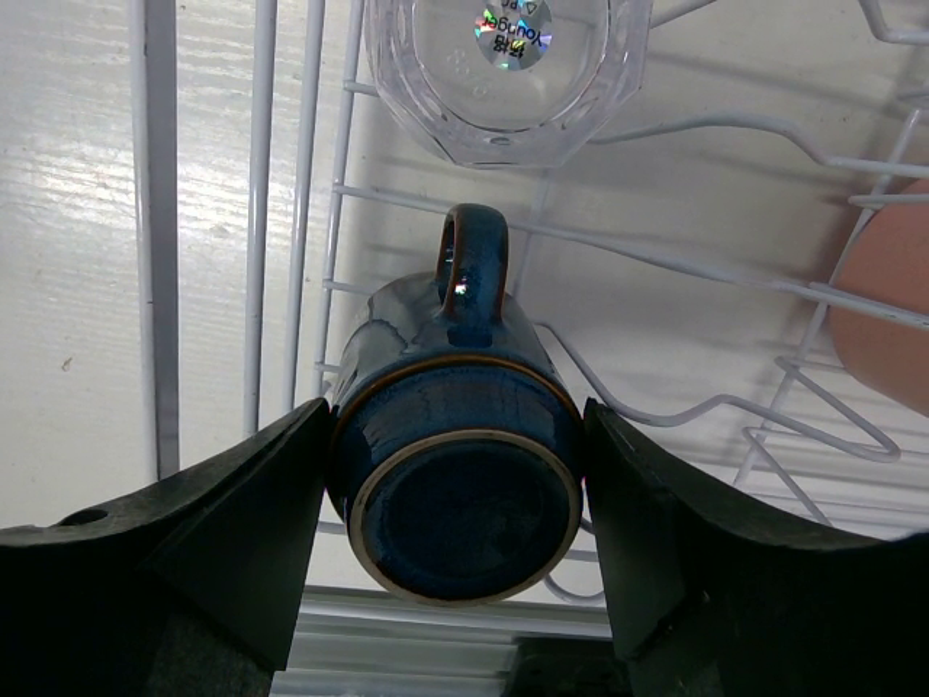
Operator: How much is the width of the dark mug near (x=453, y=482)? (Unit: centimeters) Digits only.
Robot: 5.3
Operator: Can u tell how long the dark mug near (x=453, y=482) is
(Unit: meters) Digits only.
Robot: 0.092
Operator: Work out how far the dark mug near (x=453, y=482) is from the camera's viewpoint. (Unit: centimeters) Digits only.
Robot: 11.7
